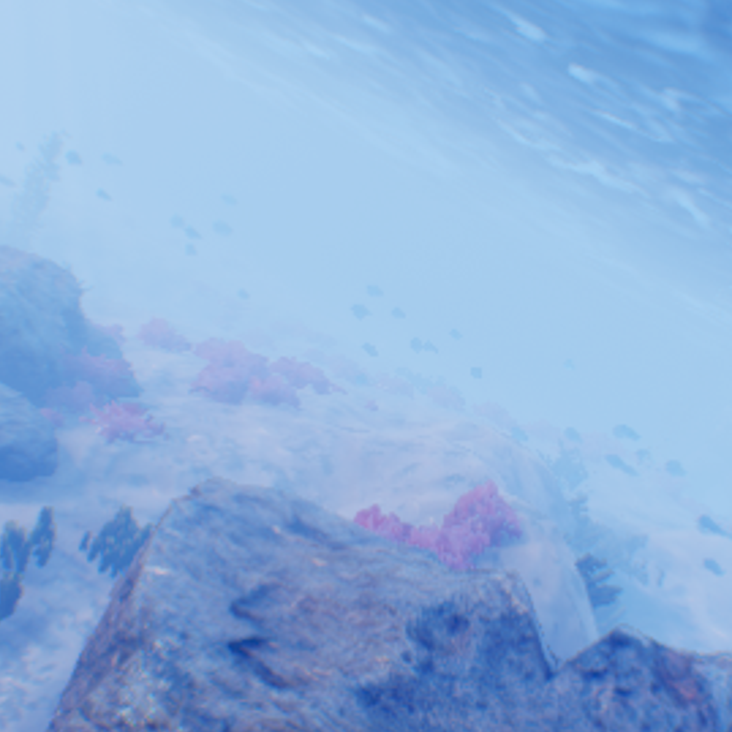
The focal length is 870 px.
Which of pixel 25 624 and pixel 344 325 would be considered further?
pixel 344 325

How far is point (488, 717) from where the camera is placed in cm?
727

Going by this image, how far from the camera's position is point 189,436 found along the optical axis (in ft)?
58.4

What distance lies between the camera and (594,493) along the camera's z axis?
33.9 metres

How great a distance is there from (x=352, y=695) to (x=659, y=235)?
37.6 m

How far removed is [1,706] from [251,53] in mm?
47783

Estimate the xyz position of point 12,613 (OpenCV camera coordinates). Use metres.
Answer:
(-4.48, 3.19, 11.79)

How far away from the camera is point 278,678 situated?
6.93 meters

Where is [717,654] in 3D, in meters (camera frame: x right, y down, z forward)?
(4.37, 3.57, 10.39)

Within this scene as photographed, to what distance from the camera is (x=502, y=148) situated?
131ft

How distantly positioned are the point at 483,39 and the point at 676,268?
28441mm

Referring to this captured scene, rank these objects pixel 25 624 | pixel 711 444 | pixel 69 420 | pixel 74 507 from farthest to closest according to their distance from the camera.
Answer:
pixel 711 444, pixel 69 420, pixel 74 507, pixel 25 624

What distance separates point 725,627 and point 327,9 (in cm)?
2385

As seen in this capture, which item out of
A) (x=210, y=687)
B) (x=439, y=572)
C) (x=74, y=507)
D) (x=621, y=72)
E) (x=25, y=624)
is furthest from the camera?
(x=621, y=72)

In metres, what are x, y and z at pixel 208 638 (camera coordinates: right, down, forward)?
(-1.23, 2.20, 7.22)

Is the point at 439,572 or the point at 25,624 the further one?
the point at 25,624

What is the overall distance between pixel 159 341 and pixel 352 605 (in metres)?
19.0

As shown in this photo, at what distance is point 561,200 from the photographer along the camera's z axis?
45.7 m

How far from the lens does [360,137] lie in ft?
222

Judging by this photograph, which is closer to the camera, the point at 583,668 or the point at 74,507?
the point at 583,668

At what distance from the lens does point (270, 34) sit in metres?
42.2

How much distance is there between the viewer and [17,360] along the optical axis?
1727 cm

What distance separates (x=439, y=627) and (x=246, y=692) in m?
2.09
